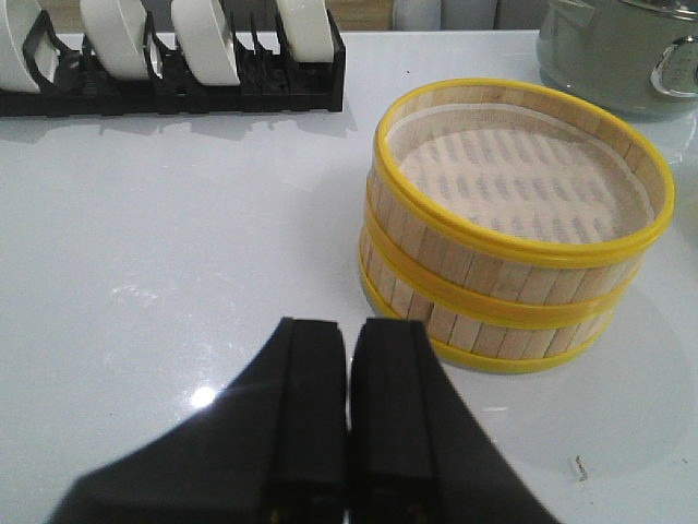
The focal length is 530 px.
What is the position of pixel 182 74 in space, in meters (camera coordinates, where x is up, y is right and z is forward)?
(0.195, -0.200, 0.643)

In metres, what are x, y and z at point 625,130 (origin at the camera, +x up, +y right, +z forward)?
(0.087, 0.224, 0.438)

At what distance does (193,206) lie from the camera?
1.691 feet

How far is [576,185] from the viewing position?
43.5cm

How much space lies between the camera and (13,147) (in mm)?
558

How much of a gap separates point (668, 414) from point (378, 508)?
40.3 centimetres

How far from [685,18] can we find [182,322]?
0.623 meters

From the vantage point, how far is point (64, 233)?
1.556ft

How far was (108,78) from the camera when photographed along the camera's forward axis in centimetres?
61.5

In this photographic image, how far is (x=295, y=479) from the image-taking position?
0.071 metres

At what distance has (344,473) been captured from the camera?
72 mm

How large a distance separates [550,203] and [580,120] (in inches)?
3.99

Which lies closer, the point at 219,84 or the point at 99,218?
the point at 99,218

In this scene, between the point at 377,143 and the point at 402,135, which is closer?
the point at 377,143

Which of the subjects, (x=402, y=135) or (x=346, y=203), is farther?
(x=346, y=203)

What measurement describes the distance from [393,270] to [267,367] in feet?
1.016

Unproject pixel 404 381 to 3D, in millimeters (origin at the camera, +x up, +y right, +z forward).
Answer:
(-24, 9, 91)

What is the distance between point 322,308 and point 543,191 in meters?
0.201

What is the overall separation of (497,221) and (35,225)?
15.63 inches

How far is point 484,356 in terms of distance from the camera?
1.302 feet

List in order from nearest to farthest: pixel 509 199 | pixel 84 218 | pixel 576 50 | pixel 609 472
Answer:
pixel 609 472 < pixel 509 199 < pixel 84 218 < pixel 576 50

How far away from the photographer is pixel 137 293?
1.419 feet

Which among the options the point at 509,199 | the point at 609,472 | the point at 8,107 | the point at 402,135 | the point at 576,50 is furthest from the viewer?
the point at 576,50
